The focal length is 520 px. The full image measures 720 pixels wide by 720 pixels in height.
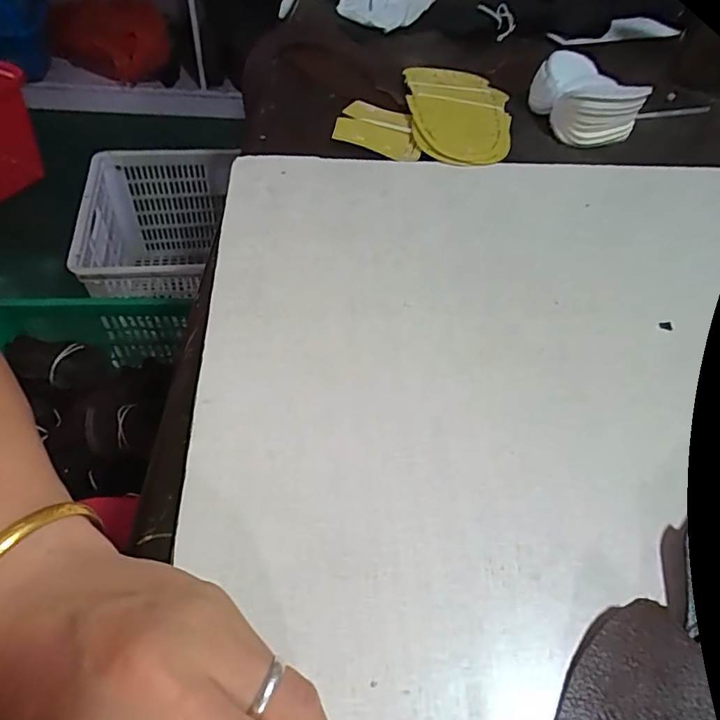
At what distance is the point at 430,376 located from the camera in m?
0.317

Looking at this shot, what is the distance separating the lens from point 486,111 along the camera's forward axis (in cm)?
52.6

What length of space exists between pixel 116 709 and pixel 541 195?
450mm

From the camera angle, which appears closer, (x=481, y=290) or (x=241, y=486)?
(x=241, y=486)

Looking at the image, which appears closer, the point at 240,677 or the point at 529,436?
the point at 240,677

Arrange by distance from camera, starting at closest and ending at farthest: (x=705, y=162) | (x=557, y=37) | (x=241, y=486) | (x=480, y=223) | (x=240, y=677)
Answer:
(x=240, y=677)
(x=241, y=486)
(x=480, y=223)
(x=705, y=162)
(x=557, y=37)

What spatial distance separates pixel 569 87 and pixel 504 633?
20.54 inches

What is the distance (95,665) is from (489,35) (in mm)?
827

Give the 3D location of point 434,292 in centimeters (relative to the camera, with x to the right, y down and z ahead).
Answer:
(5.2, -4.7, 36.1)

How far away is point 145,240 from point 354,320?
126.8cm

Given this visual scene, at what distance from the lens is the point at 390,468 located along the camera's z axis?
27.4 centimetres

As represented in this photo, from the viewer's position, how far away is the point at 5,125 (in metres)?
1.570

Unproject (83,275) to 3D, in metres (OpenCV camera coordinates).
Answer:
(-0.531, -0.161, 0.996)

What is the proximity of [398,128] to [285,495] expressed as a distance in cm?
38.8

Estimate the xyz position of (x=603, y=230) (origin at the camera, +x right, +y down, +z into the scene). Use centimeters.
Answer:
(20.1, -10.7, 43.0)

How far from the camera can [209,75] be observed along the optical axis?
6.869 ft

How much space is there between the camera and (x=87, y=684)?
143mm

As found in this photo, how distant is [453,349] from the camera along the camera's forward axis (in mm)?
331

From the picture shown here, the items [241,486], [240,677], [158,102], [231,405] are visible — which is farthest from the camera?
[158,102]

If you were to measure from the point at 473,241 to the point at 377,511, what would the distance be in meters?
0.235

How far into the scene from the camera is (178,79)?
215.8cm

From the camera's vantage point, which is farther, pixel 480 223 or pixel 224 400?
pixel 480 223

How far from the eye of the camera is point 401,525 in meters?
0.255
